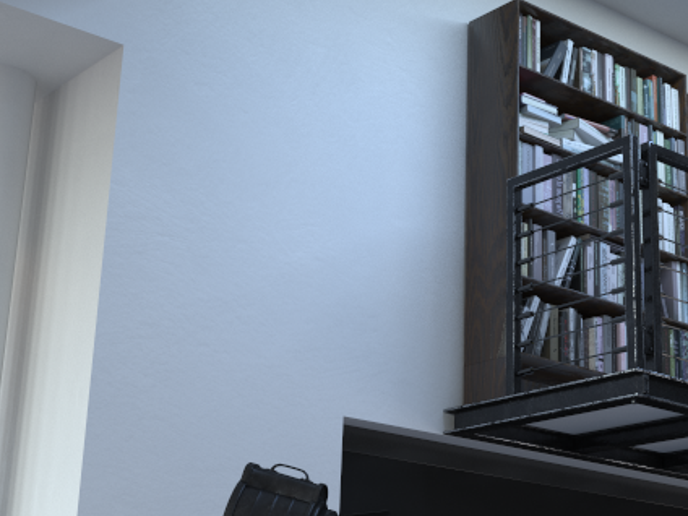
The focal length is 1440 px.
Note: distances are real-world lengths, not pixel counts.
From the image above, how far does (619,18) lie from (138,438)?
126 inches

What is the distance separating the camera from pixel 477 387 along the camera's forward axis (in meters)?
5.33

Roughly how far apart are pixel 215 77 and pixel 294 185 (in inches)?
18.6

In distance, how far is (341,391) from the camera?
505cm

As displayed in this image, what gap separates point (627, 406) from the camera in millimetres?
5092

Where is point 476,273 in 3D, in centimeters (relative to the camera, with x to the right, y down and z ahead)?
(51, 6, 548)

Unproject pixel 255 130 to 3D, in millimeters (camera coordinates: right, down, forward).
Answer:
(-308, -448, 5073)

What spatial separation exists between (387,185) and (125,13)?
118 cm

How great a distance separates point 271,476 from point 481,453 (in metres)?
1.73

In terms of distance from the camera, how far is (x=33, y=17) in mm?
4654

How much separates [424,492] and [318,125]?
1.41m

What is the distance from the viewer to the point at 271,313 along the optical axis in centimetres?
494

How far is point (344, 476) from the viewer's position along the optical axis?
513 cm

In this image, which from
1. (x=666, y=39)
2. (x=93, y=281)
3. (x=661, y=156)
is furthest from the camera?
(x=666, y=39)

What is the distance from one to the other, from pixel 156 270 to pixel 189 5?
3.18 feet

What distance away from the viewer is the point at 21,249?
5.10 metres

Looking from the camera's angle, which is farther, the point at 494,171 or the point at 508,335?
the point at 494,171

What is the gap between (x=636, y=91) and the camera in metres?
6.08

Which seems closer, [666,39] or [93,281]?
[93,281]

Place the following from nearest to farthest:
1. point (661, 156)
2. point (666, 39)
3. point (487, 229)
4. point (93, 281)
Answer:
point (93, 281) < point (661, 156) < point (487, 229) < point (666, 39)

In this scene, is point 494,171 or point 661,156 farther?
point 494,171

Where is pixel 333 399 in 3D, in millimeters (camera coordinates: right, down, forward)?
(-35, 494, 5023)

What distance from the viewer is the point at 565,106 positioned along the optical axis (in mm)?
5904
